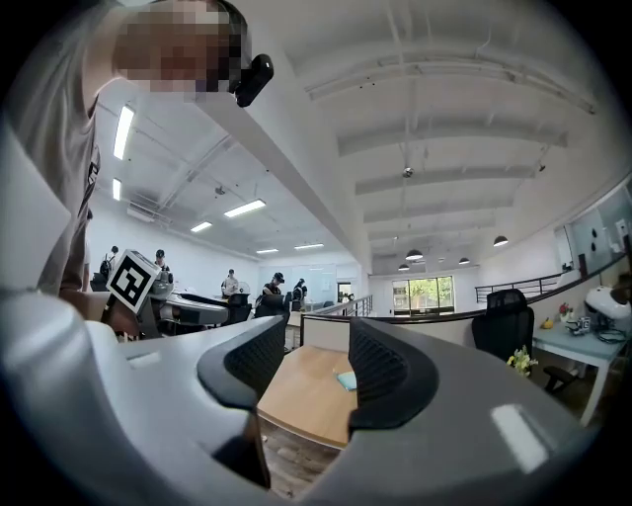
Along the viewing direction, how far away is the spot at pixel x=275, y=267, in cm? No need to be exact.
695 centimetres
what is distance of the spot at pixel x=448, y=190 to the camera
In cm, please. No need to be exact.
319 centimetres
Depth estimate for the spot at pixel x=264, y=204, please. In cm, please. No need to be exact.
285 centimetres
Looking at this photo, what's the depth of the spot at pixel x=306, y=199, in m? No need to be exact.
1.54 metres
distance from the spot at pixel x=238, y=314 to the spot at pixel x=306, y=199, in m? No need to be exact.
1.67 metres
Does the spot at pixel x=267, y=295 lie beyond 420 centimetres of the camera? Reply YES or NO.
NO
